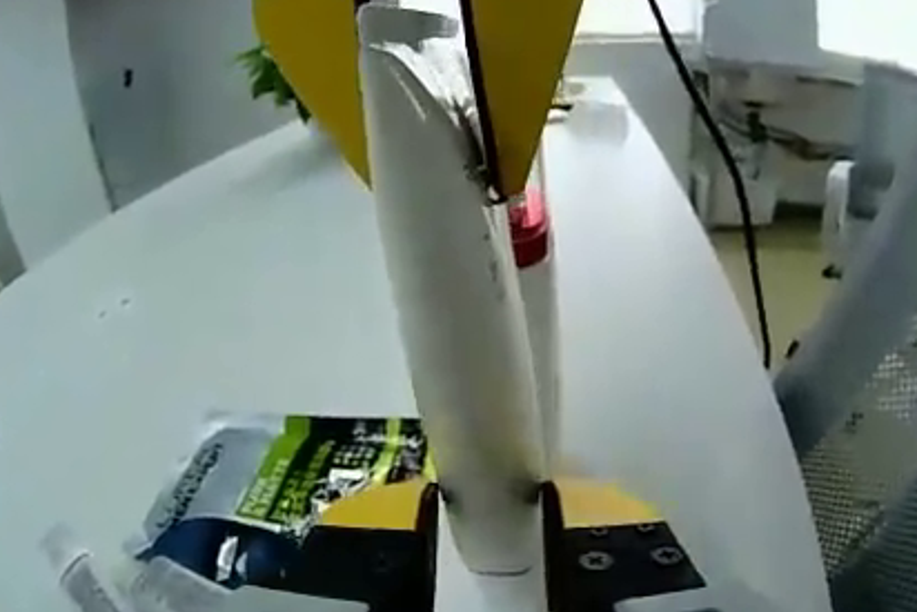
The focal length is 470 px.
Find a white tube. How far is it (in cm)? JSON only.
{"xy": [441, 237], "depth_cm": 8.2}
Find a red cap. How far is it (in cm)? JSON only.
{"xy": [530, 212], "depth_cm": 13.7}
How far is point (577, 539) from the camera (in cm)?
7.7
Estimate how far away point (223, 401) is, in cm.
27.0
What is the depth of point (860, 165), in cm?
102.3
